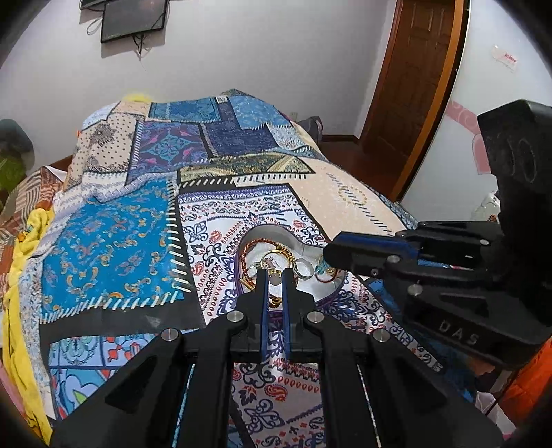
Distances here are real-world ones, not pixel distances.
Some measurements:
[INFO] distance between point [238, 44] and point [255, 230]: 56.9 in
[INFO] viewer distance to point [187, 266]: 7.8 in
[INFO] depth of point [268, 150]: 21.0 in
[INFO] point [102, 268] depth value: 6.5 in
